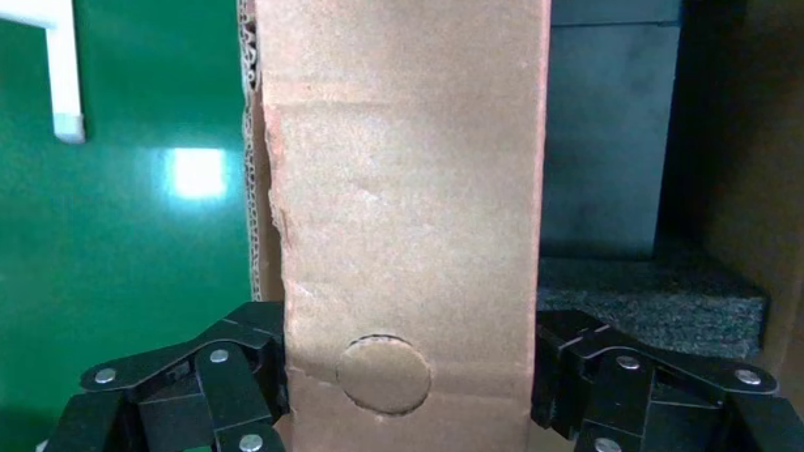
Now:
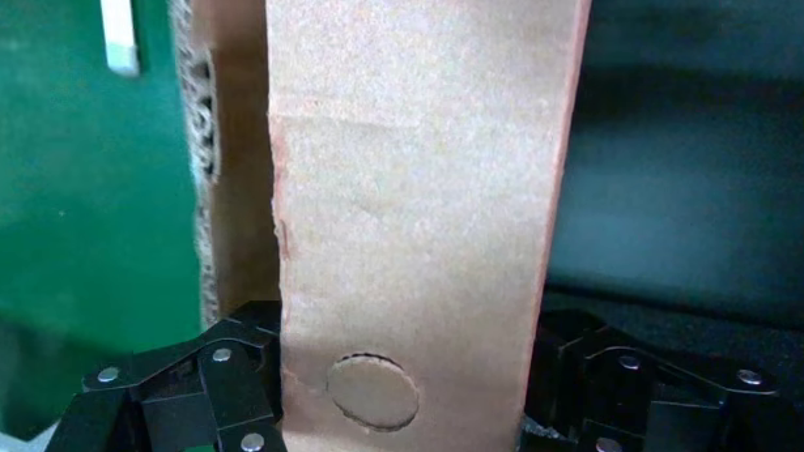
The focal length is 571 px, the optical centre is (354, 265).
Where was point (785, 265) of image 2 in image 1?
[595, 215]
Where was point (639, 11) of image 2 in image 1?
hidden
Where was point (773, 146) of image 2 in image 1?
[574, 132]
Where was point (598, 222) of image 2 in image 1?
hidden
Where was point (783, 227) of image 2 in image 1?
[590, 188]
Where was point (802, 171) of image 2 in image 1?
[594, 147]
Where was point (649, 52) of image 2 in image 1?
hidden
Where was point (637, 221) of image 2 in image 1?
hidden
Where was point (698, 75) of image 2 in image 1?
hidden
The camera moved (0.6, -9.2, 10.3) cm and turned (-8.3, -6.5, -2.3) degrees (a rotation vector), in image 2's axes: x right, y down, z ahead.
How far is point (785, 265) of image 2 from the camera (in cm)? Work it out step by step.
In image 1: (595, 215)
Lens distortion: small
With the camera's turn undone = (595, 215) rotated by (8.3, 6.5, 2.3) degrees = (686, 136)
Disparity in y = 136 - 265 = -129 px
Pixels from centre = 136 - 265 = -129 px
Depth = (focal length * move down - pixels from centre * move ahead) / disparity = (571 * (-9.2) - (-129) * 10.3) / (-129) = (-5253.2 - (-1328.7)) / (-129) = -3924.5 / (-129) = 30.4 cm
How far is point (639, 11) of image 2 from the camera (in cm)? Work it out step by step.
In image 1: hidden, so can't triangulate
Depth by eye ~ 28.6 cm
